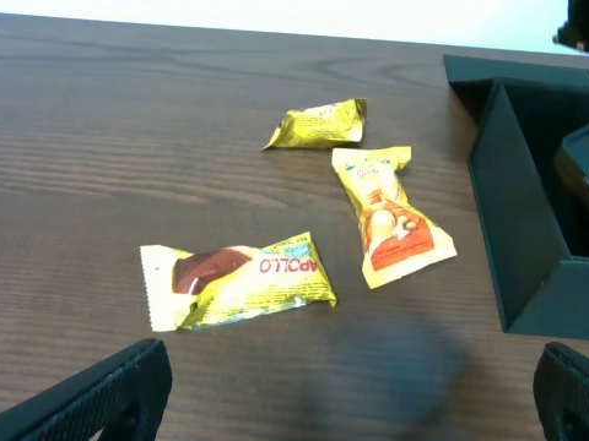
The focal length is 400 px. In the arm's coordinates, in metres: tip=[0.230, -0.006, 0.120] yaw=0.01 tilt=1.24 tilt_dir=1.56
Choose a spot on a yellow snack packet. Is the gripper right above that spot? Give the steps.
Yellow snack packet: at (327, 126)
Spot straight below the gripper: below the image
Offset right in the image ≈ -0.014 m
Offset up in the image ≈ 0.270 m
Image right, in the arm's axes = (cos(yaw), sin(yaw)) = (cos(0.01), sin(0.01)) = (1.000, 0.010)
Image up, in the arm's axes = (-sin(yaw), cos(yaw)) = (-0.010, 1.000)
Move = offset right × image right + offset up × image up = -0.014 × (1.000, 0.010) + 0.270 × (-0.010, 1.000) = (-0.017, 0.270) m
Goal = tip + move = (0.230, -0.006) + (-0.017, 0.270) = (0.213, 0.264) m
Length of the move = √((-0.017)² + 0.270²) = 0.271 m
Lined up (within 0.02 m)? 0.271 ≥ 0.02, so no
